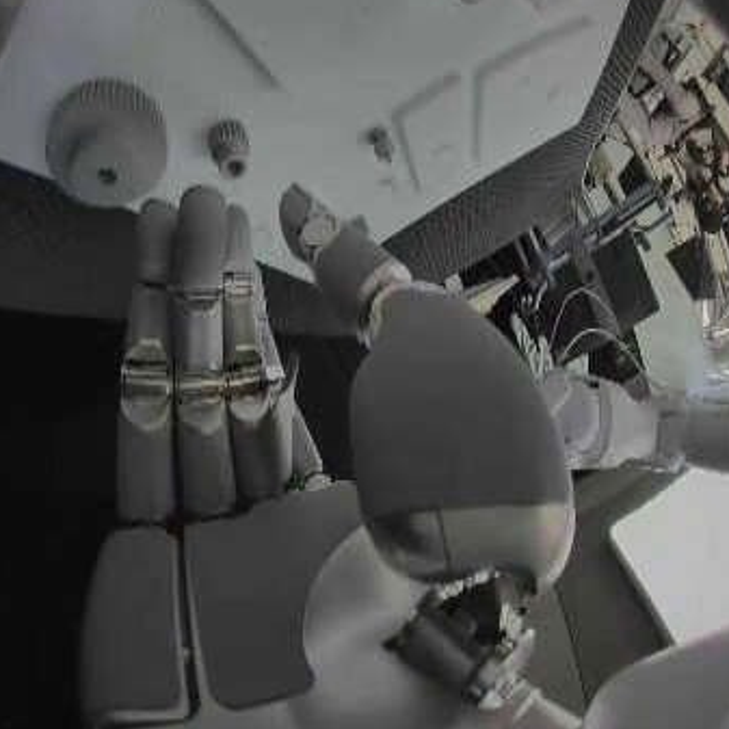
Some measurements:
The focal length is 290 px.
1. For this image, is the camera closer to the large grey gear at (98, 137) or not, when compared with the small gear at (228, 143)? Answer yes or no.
yes
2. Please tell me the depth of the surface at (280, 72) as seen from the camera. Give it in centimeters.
Depth: 10.1 cm.
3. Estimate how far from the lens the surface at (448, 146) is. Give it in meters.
I'd say 0.209 m.
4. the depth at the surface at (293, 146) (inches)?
Looks like 6.0 in.
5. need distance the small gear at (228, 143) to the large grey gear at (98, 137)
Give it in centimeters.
Straight line: 6.3 cm.
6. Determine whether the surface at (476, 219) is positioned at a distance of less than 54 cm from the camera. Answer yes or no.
yes
